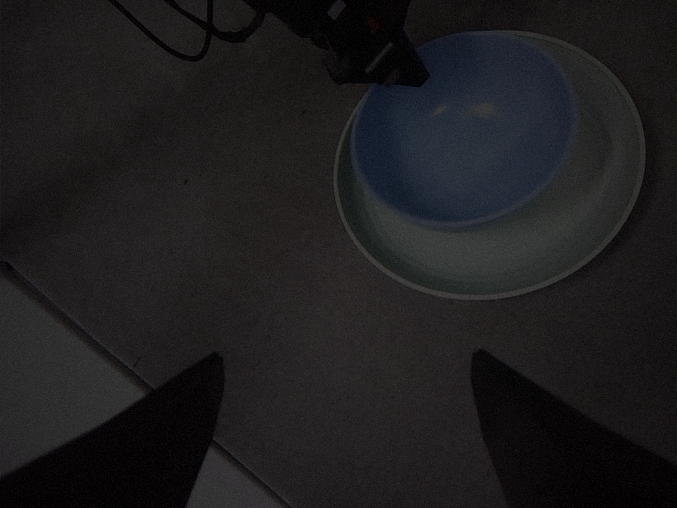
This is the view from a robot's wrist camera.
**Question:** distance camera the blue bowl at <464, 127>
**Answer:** approx. 361 millimetres

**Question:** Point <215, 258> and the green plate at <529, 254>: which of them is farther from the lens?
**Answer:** point <215, 258>

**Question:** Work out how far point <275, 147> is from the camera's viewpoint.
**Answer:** approx. 407 millimetres

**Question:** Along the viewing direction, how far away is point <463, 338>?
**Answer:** approx. 312 millimetres

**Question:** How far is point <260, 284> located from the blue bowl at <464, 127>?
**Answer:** approx. 197 millimetres

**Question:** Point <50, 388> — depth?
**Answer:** approx. 396 millimetres

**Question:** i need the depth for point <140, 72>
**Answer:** approx. 489 millimetres

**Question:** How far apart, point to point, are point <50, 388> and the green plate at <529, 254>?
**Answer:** approx. 390 millimetres

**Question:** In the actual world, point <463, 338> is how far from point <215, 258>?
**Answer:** approx. 206 millimetres

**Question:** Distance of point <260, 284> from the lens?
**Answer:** approx. 370 millimetres

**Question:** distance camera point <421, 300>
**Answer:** approx. 329 millimetres

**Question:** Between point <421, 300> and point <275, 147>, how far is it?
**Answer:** approx. 184 millimetres

